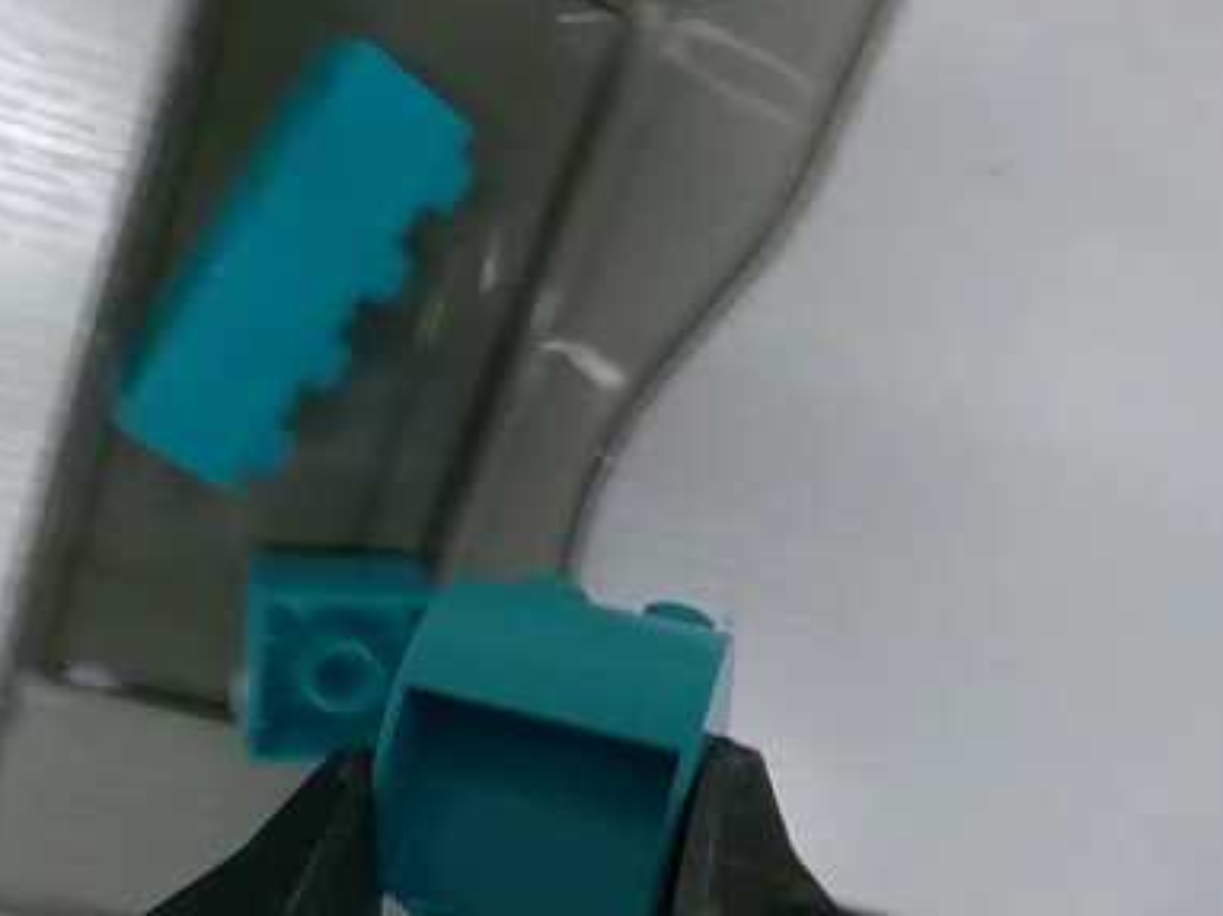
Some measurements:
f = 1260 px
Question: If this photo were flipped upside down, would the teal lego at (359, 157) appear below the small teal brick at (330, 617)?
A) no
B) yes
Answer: B) yes

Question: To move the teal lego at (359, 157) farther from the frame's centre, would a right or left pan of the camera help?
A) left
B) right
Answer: B) right

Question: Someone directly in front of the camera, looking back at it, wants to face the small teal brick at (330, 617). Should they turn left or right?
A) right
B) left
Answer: A) right

